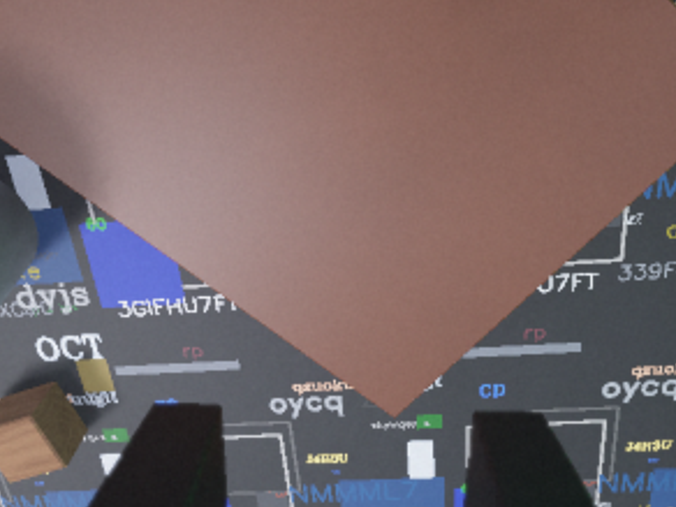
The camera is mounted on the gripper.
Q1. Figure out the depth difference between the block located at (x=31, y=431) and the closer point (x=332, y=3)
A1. 9.4 centimetres

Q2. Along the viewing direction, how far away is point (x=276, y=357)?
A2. 30.9 centimetres

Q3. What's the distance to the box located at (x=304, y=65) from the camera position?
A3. 21.1 centimetres

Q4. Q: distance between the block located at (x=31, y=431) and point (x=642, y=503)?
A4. 29.0 centimetres

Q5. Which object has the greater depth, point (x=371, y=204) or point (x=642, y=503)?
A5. Point (x=642, y=503)

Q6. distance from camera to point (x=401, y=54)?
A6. 20.9 centimetres

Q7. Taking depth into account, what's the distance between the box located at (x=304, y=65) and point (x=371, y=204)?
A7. 4.9 centimetres

